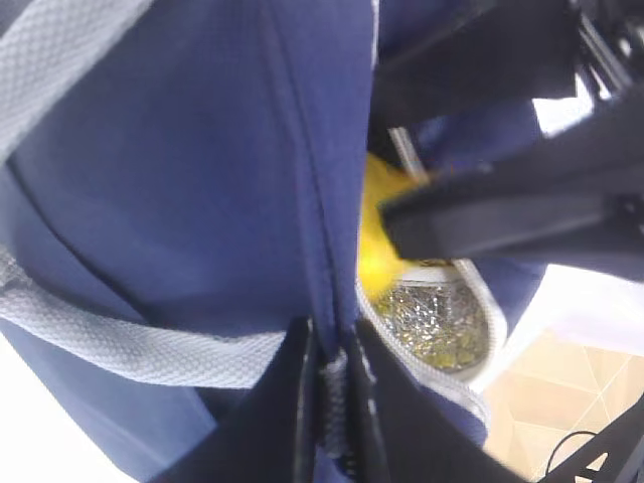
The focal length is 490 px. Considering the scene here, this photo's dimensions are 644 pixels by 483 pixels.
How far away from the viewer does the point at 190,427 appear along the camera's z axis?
0.488ft

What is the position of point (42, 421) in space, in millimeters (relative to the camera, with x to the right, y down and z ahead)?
(-142, 100, 255)

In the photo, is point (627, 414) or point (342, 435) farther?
point (627, 414)

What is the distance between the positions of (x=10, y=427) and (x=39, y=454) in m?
0.02

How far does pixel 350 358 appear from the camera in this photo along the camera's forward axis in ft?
0.34

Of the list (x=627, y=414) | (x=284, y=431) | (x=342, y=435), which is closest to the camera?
(x=284, y=431)

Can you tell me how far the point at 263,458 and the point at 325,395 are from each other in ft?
0.12

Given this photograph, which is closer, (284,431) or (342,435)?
(284,431)

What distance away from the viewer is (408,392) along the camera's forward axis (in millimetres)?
84

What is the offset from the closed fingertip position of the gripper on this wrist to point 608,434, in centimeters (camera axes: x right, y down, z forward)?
(33.6, 21.2, 47.1)

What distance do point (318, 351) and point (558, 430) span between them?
174.4 cm

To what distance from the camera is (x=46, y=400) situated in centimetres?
25.6

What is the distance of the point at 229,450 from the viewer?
0.07m

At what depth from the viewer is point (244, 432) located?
7.2 cm

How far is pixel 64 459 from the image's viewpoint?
0.26 metres

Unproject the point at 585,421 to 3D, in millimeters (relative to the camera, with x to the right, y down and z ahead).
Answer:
(854, 637, 1622)

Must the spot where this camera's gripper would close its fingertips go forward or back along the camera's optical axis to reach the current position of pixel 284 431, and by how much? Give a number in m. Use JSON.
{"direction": "back", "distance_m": 0.047}

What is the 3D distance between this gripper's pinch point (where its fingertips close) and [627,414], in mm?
617

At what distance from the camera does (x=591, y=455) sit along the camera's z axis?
59.6 centimetres

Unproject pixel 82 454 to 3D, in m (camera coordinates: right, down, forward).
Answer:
(-0.126, 0.120, 0.262)

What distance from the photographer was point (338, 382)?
0.10 m

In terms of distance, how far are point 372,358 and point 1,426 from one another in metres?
0.24

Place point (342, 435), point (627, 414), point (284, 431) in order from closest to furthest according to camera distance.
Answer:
point (284, 431) < point (342, 435) < point (627, 414)

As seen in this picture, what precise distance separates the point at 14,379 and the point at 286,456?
24.1 centimetres

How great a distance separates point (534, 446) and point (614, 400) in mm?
394
